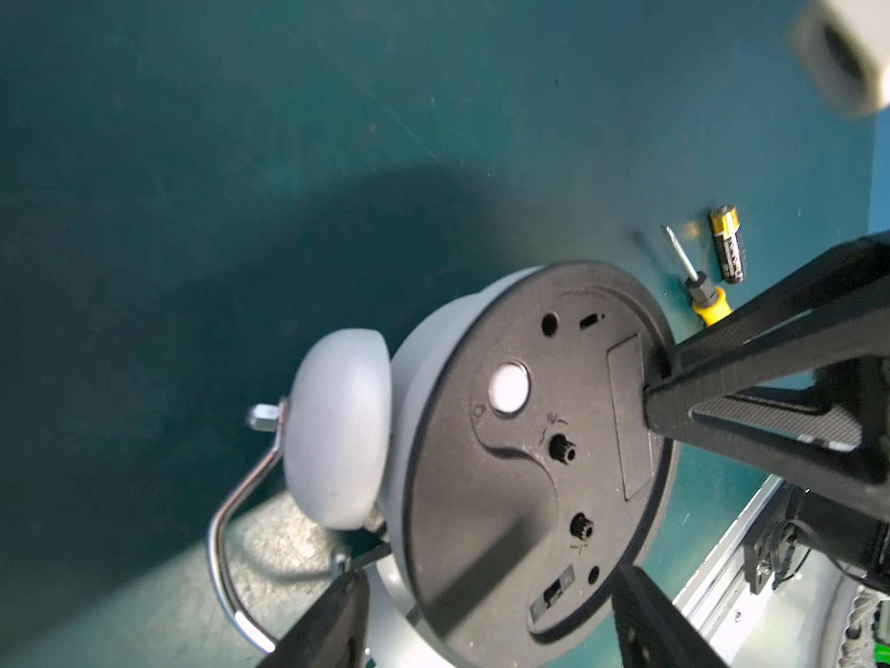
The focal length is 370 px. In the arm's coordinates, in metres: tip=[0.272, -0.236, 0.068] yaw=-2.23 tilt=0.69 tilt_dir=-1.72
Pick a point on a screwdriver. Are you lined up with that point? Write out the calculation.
Screwdriver: pixel (711, 307)
Spot straight below the gripper: (483, 558)
Offset right in the picture ≈ 0.193 m
Offset up in the picture ≈ 0.057 m
Picture right, in the arm's axes = (cos(yaw), sin(yaw)) = (cos(-2.23), sin(-2.23)) = (-0.612, -0.790)
Picture up, in the arm's axes = (-sin(yaw), cos(yaw)) = (0.790, -0.612)
Move = offset right · picture right + offset up · picture up = 0.193 · (-0.612, -0.790) + 0.057 · (0.790, -0.612) = (-0.073, -0.187) m
Goal = tip + move = (0.272, -0.236) + (-0.073, -0.187) = (0.199, -0.423) m
Length of the move = √((-0.073)² + (-0.187)²) = 0.201 m
Lined up (within 0.02 m)? 0.201 ≥ 0.02, so no
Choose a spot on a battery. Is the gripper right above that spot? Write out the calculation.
Battery: pixel (722, 216)
Spot straight below the gripper: (483, 558)
Offset right in the picture ≈ 0.201 m
Offset up in the picture ≈ 0.109 m
Picture right, in the arm's axes = (cos(yaw), sin(yaw)) = (cos(-2.23), sin(-2.23)) = (-0.612, -0.790)
Picture up, in the arm's axes = (-sin(yaw), cos(yaw)) = (0.790, -0.612)
Move = offset right · picture right + offset up · picture up = 0.201 · (-0.612, -0.790) + 0.109 · (0.790, -0.612) = (-0.037, -0.225) m
Goal = tip + move = (0.272, -0.236) + (-0.037, -0.225) = (0.235, -0.461) m
Length of the move = √((-0.037)² + (-0.225)²) = 0.228 m
Lined up (within 0.02 m)? 0.228 ≥ 0.02, so no
